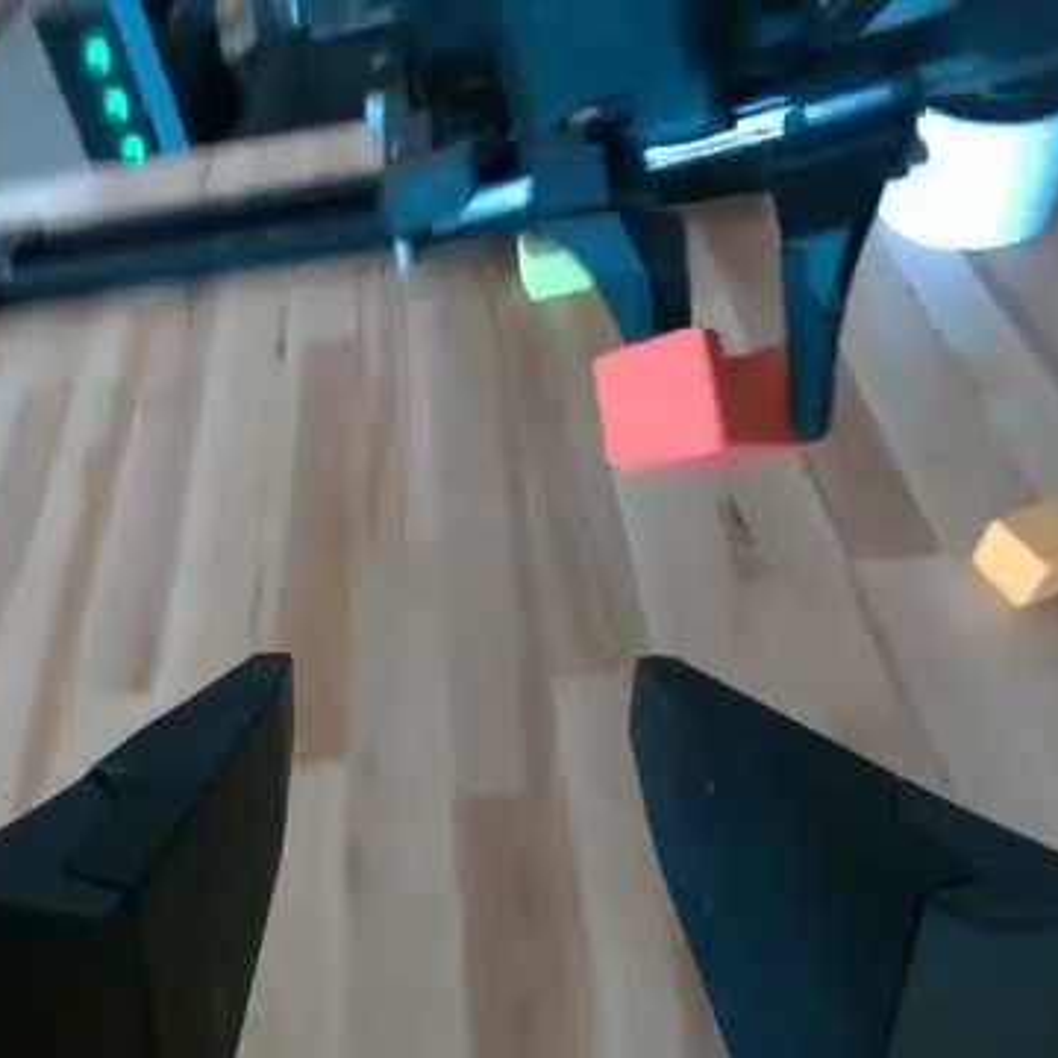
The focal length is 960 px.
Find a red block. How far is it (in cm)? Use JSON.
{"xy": [695, 401], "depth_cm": 22.5}
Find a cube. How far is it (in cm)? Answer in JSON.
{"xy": [1041, 548], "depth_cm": 37.6}
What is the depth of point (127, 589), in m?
0.483
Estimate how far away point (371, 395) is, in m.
0.552
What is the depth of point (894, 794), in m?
0.073
